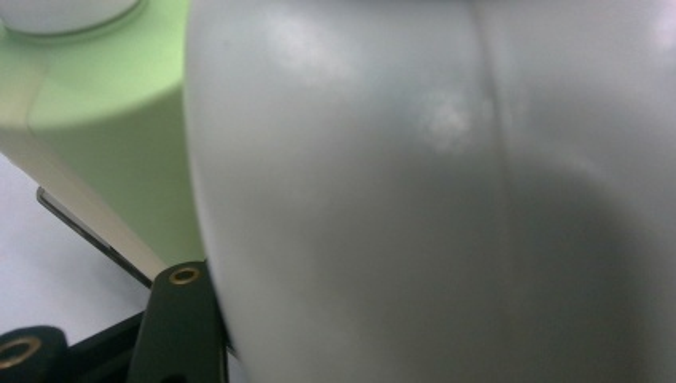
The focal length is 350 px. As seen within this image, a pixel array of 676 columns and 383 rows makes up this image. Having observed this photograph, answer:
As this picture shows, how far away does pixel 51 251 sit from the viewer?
0.26 m

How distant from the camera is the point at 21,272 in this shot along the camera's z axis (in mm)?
254

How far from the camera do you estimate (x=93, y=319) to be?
235mm

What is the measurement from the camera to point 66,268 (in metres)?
0.26

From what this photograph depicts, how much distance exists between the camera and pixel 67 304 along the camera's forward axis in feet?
0.79

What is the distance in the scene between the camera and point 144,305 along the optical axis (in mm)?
240

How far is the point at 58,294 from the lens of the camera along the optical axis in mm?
245

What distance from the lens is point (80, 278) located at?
0.826 feet

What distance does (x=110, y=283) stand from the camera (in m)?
0.25
